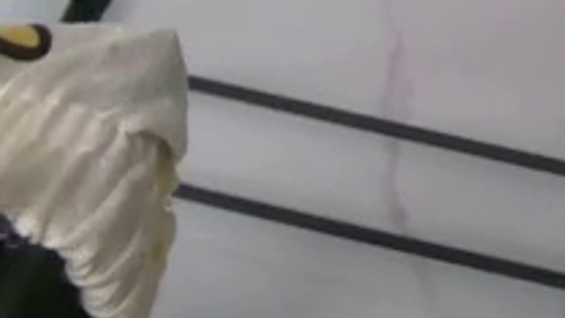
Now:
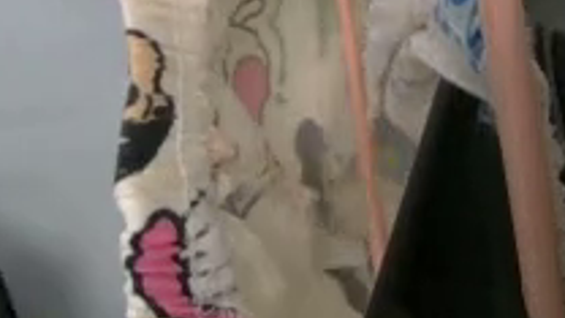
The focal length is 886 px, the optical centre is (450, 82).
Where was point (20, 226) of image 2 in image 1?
out of view
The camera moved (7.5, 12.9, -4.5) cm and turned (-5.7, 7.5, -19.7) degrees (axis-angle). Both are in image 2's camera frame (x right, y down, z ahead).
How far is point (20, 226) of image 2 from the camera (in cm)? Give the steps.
Match in image 1: out of view, so can't triangulate
Depth ≈ 95.9 cm
